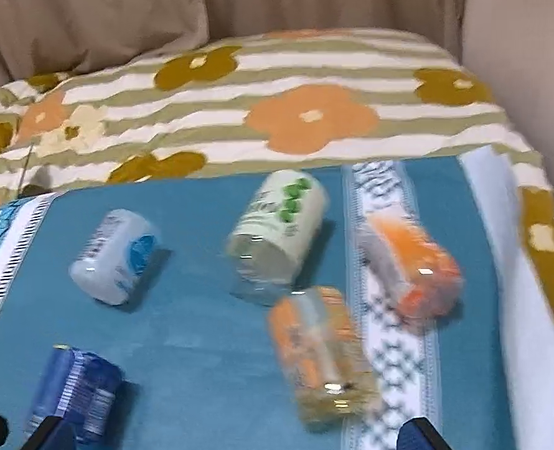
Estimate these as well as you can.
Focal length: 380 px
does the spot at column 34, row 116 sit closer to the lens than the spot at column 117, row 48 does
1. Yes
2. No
1.
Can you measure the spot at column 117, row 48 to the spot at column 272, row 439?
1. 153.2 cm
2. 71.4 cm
1.
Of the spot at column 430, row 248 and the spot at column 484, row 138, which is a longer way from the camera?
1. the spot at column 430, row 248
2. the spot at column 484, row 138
2.
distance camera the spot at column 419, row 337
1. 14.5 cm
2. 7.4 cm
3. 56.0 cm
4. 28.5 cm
4.
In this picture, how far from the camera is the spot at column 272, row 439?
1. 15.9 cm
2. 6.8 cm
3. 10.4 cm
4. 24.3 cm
4.
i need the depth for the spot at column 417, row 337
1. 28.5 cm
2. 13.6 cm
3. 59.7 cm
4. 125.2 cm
1.
